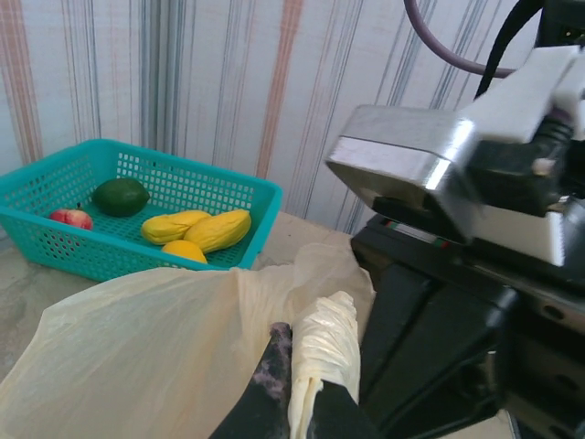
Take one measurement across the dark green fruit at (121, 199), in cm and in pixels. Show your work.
Real size ≈ 6.3 cm
Opposite edges: (121, 178), (121, 216)
Apparent size = 216 - 178 = 38 px
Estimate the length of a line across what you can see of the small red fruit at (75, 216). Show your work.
Real size ≈ 5.2 cm
Opposite edges: (54, 211), (91, 221)
Apparent size = √((91 - 54)² + (221 - 211)²) = 38 px
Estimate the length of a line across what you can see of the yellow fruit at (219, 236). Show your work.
Real size ≈ 5.5 cm
Opposite edges: (213, 215), (223, 248)
Apparent size = √((223 - 213)² + (248 - 215)²) = 34 px
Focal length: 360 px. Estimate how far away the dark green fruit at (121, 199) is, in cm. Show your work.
Distance = focal length × real size / apparent size = 360 × 6.3 / 38 = 59.7 cm
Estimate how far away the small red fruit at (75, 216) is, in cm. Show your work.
Distance = focal length × real size / apparent size = 360 × 5.2 / 38 = 49.3 cm
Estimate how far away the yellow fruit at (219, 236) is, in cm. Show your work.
Distance = focal length × real size / apparent size = 360 × 5.5 / 34 = 58.2 cm
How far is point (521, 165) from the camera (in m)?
0.085
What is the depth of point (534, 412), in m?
0.132
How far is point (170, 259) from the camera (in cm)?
39.9
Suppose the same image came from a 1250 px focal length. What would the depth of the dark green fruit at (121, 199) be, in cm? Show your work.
Distance = focal length × real size / apparent size = 1250 × 6.3 / 38 = 207.2 cm
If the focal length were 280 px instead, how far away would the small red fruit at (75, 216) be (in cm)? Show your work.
Distance = focal length × real size / apparent size = 280 × 5.2 / 38 = 38.3 cm
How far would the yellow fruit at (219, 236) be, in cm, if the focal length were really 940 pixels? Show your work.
Distance = focal length × real size / apparent size = 940 × 5.5 / 34 = 152.1 cm
